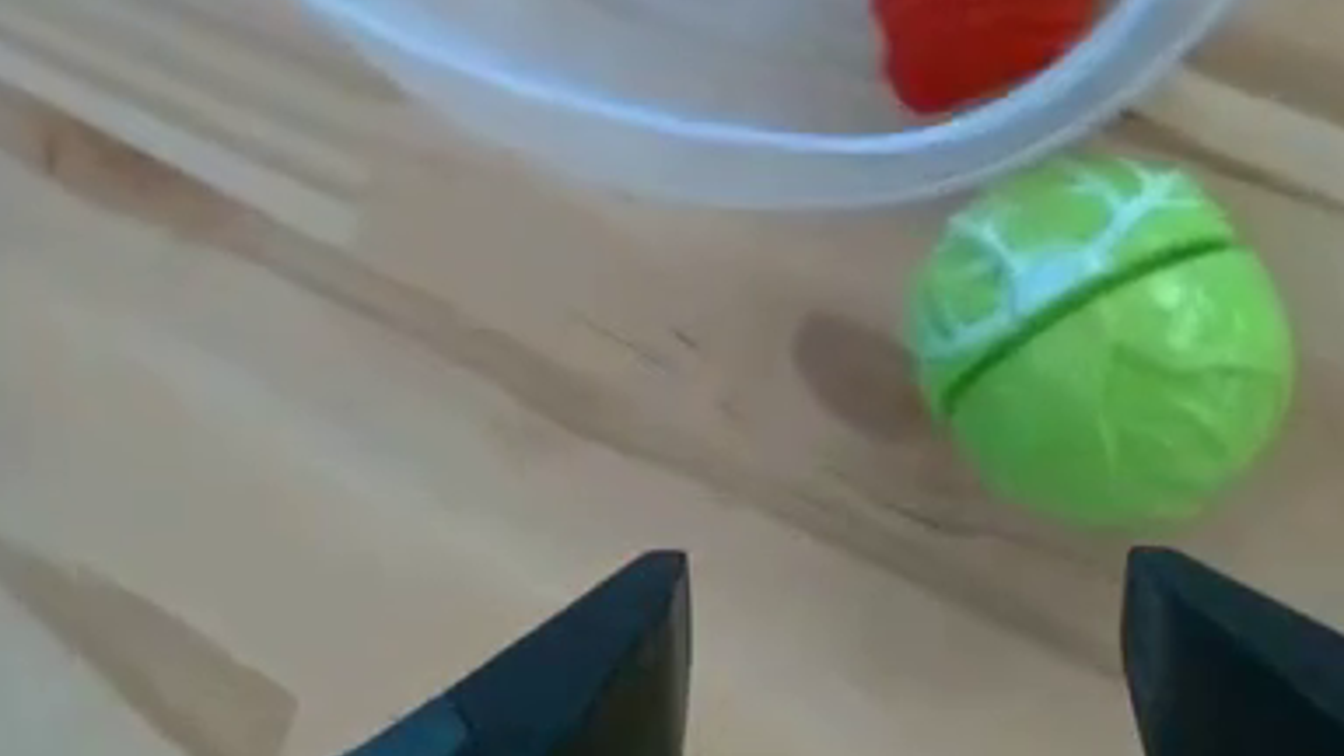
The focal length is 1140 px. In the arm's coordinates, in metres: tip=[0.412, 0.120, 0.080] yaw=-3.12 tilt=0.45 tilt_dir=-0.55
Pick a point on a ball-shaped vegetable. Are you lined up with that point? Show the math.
Ball-shaped vegetable: pixel (1104, 348)
Going straight down, the gripper lands at: (1030, 501)
Gap right in the image ≈ 0.009 m
Gap up in the image ≈ 0.022 m
Image right, in the arm's axes = (cos(yaw), sin(yaw)) = (cos(-3.12), sin(-3.12)) = (-1.000, -0.022)
Image up, in the arm's axes = (-sin(yaw), cos(yaw)) = (0.022, -1.000)
Move = gap right · image right + gap up · image up = 0.009 · (-1.000, -0.022) + 0.022 · (0.022, -1.000) = (-0.009, -0.022) m
Target = tip + move = (0.412, 0.120) + (-0.009, -0.022) = (0.403, 0.098) m
Length of the move = √((-0.009)² + (-0.022)²) = 0.024 m
Lined up (within 0.02 m)? 0.024 ≥ 0.02, so no
